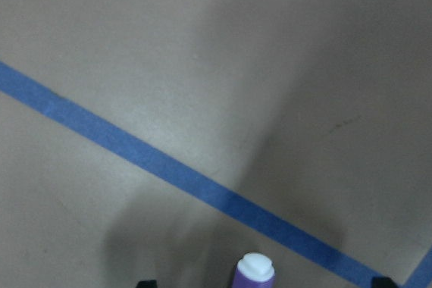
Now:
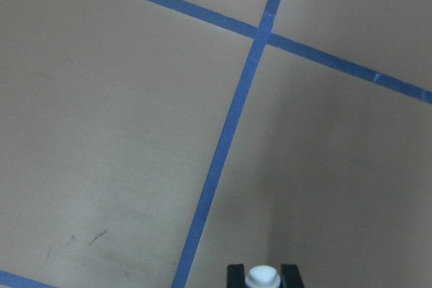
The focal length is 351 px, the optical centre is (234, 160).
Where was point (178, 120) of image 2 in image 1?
out of view
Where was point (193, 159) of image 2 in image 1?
out of view
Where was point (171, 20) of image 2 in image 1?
out of view
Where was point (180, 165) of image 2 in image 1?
out of view
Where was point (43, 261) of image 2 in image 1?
[232, 149]
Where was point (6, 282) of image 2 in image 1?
[158, 171]
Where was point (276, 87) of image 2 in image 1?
out of view
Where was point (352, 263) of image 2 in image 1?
out of view
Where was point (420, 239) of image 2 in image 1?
out of view
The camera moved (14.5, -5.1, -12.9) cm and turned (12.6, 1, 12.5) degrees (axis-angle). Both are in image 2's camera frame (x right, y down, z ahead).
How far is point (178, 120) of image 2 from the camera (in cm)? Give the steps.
Same point in image 1: out of view, so can't triangulate
Depth: about 27.7 cm
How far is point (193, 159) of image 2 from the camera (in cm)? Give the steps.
Same point in image 1: out of view, so can't triangulate
Depth: about 27.8 cm
